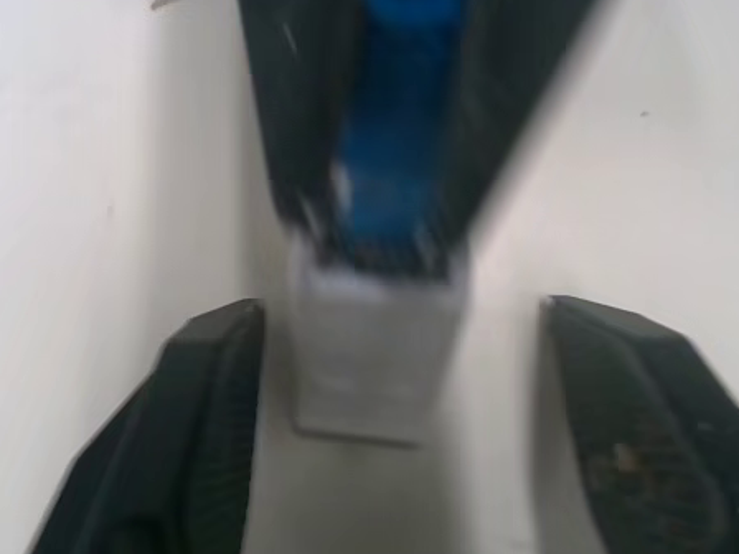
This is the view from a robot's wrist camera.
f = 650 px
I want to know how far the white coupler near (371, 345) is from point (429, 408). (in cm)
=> Around 2.0 cm, point to point.
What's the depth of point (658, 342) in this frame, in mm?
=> The camera is 78 mm from point (658, 342).
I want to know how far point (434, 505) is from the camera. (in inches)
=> Roughly 3.8 in.
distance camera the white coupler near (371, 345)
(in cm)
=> Roughly 8.0 cm.
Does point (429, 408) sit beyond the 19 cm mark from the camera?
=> No
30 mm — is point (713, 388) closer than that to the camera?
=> No
